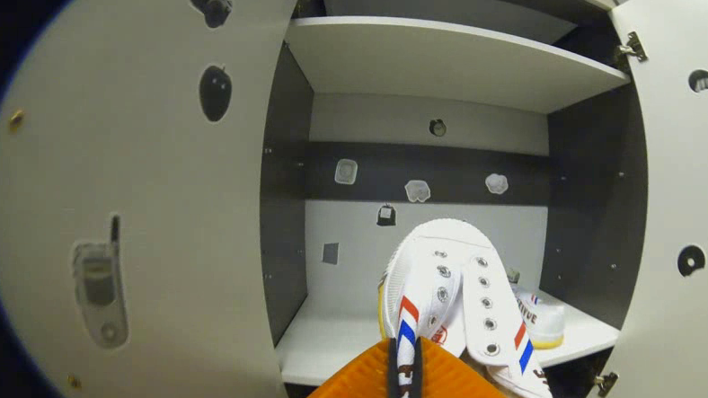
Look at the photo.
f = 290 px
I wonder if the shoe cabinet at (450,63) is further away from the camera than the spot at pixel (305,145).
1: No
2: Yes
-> 1: No
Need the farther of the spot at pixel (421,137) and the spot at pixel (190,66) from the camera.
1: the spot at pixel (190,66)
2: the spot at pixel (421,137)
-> 2: the spot at pixel (421,137)
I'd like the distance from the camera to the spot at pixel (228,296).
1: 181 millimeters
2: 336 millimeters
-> 1: 181 millimeters
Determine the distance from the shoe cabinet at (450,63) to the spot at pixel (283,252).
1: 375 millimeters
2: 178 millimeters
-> 1: 375 millimeters
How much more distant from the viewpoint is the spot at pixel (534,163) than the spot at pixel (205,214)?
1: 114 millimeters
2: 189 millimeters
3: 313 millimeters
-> 3: 313 millimeters
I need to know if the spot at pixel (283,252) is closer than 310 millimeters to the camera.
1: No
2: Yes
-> 1: No
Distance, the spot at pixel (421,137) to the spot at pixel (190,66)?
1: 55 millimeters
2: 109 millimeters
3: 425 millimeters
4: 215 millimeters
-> 3: 425 millimeters
